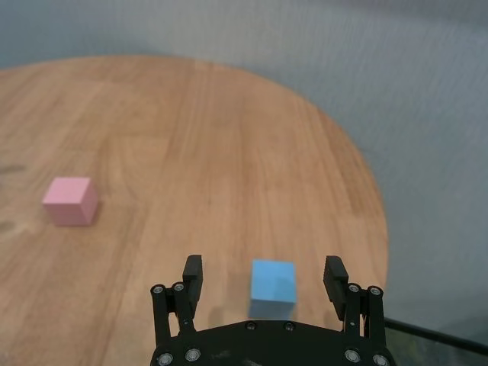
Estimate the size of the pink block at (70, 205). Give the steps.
Actual size ≈ 4.1 cm
Edges: (70, 178), (70, 225)
Size in the image = 225 - 178 = 47 px
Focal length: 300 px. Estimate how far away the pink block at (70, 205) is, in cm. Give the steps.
Depth = focal length * actual size / size in the image = 300 * 4.1 / 47 = 26.2 cm
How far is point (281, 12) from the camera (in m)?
0.45
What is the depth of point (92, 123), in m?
0.37
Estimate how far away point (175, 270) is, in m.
0.24
